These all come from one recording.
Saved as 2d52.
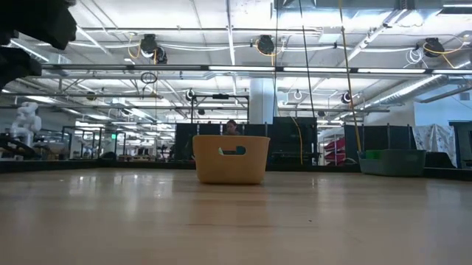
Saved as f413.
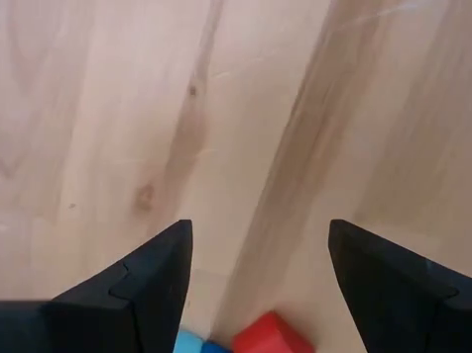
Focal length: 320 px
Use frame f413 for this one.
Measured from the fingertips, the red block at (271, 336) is 7.8 cm away.
